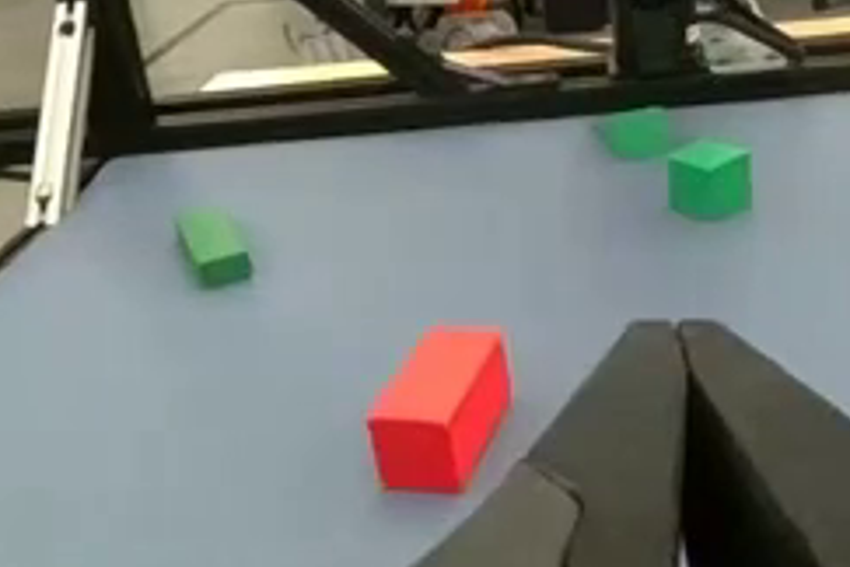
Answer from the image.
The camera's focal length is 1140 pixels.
What's the minimum gripper opening that fits around the red block seen at (442, 404)?
=> approximately 3.8cm
Distance of the red block seen at (442, 404) from the lens?
=> approximately 37.9cm
Length of the red block seen at (442, 404)?
=> approximately 6.4cm
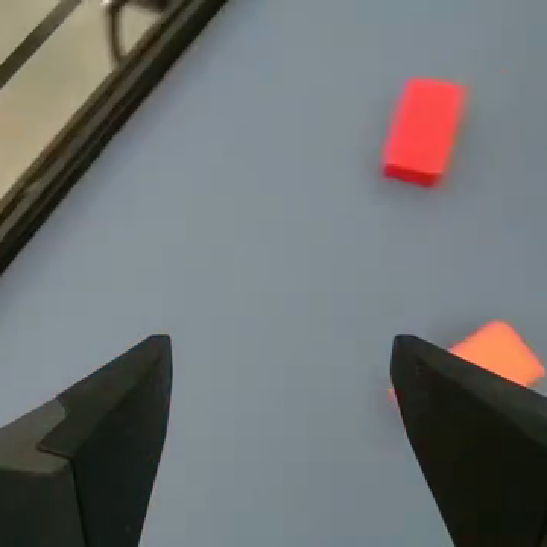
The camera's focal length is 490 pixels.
What's the minimum gripper opening that fits around the salmon-red bar block?
=> approximately 3.3cm
Distance of the salmon-red bar block from the lens?
=> approximately 27.2cm
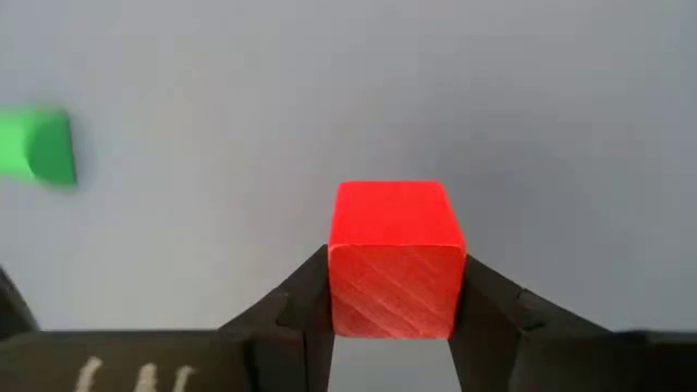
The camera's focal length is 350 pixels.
Distance of the red block seen at (395, 239) from the lens?
=> approximately 7.8cm
